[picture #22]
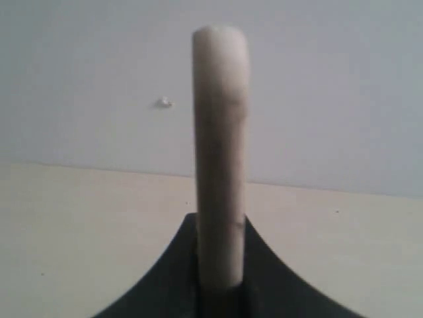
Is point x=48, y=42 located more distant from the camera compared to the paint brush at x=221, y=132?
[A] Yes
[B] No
[A] Yes
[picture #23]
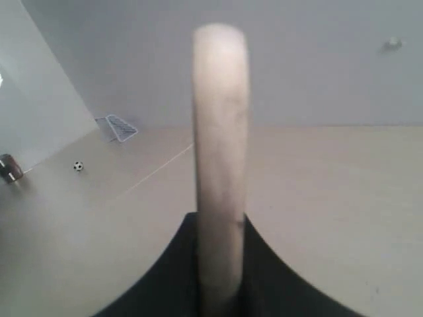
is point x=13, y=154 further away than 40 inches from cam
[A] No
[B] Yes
[B] Yes
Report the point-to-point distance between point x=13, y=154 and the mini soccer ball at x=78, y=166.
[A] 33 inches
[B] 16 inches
[A] 33 inches
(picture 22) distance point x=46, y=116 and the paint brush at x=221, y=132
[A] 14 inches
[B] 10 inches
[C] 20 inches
[C] 20 inches
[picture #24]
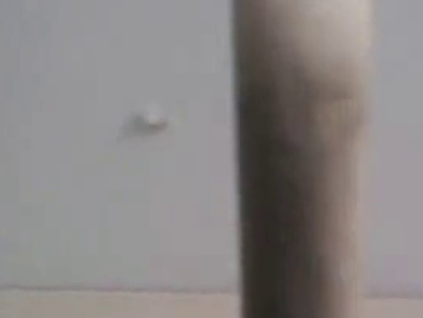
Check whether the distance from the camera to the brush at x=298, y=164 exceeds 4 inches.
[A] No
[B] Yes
[A] No
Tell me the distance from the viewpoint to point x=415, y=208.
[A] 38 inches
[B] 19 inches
[B] 19 inches
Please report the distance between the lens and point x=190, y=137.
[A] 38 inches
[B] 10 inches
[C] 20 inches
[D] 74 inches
[C] 20 inches
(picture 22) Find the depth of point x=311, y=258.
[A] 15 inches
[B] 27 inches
[A] 15 inches
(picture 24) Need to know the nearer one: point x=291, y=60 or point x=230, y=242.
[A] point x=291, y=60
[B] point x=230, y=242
[A] point x=291, y=60
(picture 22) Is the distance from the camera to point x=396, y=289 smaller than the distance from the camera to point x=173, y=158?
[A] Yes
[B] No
[A] Yes
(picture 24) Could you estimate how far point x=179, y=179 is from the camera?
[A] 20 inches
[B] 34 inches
[A] 20 inches
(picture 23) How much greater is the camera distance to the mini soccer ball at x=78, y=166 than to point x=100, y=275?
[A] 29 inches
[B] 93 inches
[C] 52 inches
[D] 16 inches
[A] 29 inches
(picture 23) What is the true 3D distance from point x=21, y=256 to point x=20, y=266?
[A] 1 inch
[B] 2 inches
[B] 2 inches
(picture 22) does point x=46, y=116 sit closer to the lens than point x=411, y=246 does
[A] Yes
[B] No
[B] No
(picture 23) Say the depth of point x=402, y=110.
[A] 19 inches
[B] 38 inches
[A] 19 inches
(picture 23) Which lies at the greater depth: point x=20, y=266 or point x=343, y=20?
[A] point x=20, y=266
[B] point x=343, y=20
[A] point x=20, y=266
